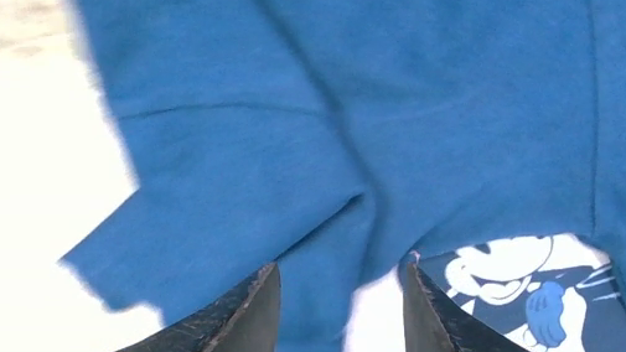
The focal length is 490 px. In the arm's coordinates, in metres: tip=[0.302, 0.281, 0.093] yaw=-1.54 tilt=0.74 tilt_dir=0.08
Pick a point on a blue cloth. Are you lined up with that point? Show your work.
Blue cloth: at (340, 98)
Going straight down, the gripper lands at: (353, 239)
Offset right in the image: about -0.005 m
Offset up in the image: about 0.060 m
Image right, in the arm's axes = (cos(yaw), sin(yaw)) = (cos(-1.54), sin(-1.54)) = (0.031, -1.000)
Image up, in the arm's axes = (-sin(yaw), cos(yaw)) = (1.000, 0.031)
Move = offset right * image right + offset up * image up = -0.005 * (0.031, -1.000) + 0.060 * (1.000, 0.031) = (0.060, 0.007) m
Goal = tip + move = (0.302, 0.281) + (0.060, 0.007) = (0.362, 0.288) m
Distance to move = sqrt(0.060^2 + 0.007^2) = 0.060 m
Lined up (within 0.02 m)? 0.060 >= 0.02, so no
